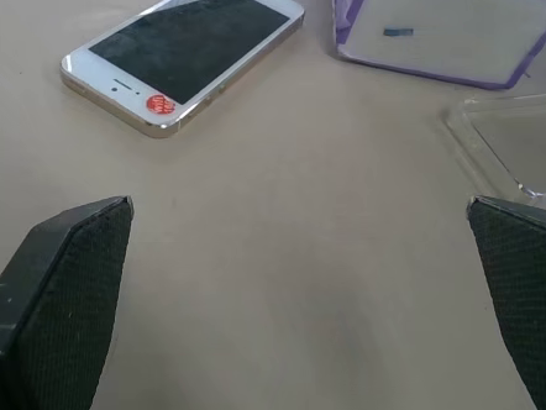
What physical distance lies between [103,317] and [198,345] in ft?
0.168

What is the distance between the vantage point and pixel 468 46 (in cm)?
22.2

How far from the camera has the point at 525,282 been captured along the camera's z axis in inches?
3.19

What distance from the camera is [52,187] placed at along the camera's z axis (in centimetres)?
15.3

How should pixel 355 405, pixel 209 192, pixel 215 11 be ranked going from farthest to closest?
pixel 215 11, pixel 209 192, pixel 355 405

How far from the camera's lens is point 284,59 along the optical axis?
0.223m

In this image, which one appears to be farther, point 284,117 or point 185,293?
point 284,117

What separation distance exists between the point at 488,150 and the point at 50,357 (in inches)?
7.67

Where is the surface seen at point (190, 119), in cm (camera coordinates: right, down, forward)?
(-3.1, -3.3, 18.5)

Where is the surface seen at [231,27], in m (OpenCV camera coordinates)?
(-0.019, -0.081, 0.219)

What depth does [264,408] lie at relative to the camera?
12.4 centimetres

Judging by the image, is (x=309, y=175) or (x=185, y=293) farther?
(x=309, y=175)

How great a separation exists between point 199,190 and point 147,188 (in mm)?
17

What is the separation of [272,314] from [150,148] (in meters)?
0.075

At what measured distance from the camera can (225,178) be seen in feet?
0.562

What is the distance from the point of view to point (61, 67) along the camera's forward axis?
0.595 ft

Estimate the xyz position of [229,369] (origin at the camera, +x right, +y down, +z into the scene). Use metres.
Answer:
(-0.011, 0.043, 0.127)

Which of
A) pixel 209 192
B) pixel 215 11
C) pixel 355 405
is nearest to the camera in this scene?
pixel 355 405

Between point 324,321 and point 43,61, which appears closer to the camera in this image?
point 324,321

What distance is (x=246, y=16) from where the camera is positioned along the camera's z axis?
0.745 feet

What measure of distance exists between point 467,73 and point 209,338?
0.179 metres

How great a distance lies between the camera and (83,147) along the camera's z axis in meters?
0.166

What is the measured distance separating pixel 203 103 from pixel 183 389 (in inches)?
4.31
